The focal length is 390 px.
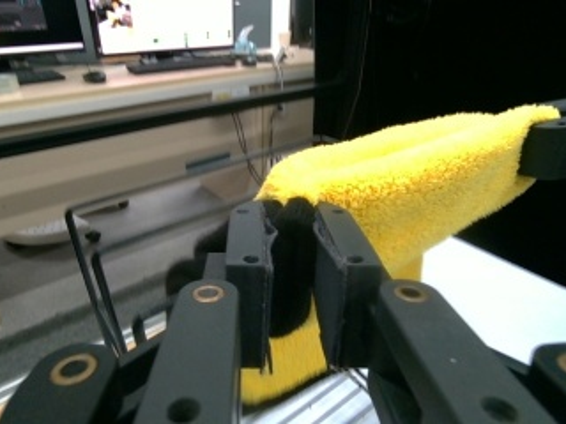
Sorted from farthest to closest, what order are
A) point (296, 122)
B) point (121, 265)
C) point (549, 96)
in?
point (296, 122) → point (121, 265) → point (549, 96)

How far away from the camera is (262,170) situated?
1.745 meters

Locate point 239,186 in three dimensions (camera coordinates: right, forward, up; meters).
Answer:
(-0.219, 1.906, 0.128)

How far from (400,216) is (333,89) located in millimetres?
1357

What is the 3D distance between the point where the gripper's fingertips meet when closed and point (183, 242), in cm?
170.2

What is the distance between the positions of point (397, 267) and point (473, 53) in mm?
1339

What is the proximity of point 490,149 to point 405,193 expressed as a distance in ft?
0.160

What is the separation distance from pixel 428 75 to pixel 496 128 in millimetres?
1375

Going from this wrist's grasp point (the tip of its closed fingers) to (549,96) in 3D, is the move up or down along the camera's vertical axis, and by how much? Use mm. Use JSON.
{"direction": "up", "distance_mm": 333}

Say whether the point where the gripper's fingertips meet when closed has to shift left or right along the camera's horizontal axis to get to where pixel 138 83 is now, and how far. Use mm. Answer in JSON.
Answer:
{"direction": "left", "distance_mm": 489}

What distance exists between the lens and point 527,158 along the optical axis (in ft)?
0.545

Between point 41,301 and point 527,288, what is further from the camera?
point 41,301

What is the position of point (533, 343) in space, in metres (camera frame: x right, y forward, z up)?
(0.297, 0.483, -0.157)

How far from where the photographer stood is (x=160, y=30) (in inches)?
61.24

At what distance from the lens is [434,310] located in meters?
0.068

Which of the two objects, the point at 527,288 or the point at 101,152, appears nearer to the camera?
the point at 527,288

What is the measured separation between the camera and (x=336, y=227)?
0.302 feet

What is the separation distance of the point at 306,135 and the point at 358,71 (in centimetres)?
48.5

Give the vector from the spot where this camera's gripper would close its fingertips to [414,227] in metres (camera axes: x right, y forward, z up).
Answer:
(0.051, 0.037, 0.002)

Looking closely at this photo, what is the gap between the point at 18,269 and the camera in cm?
151.5

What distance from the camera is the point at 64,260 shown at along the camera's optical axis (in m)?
1.577

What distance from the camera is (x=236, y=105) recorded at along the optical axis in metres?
1.163

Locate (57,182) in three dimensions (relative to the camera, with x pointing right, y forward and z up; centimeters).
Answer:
(-75.6, 121.9, 9.8)

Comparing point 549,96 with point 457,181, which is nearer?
point 457,181

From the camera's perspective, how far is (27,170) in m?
1.145

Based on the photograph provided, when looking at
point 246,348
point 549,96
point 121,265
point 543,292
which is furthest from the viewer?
point 121,265

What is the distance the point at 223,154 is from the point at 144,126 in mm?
645
